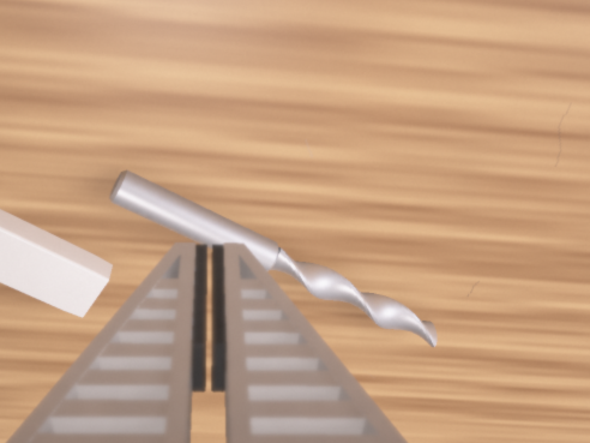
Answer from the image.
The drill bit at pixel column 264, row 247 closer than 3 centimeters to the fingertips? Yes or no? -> No
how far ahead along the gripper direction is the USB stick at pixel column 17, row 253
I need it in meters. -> About 0.05 meters
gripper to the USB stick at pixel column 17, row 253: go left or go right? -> Left
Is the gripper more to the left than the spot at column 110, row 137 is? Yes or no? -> No
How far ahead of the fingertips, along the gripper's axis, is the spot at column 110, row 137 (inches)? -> About 2 inches
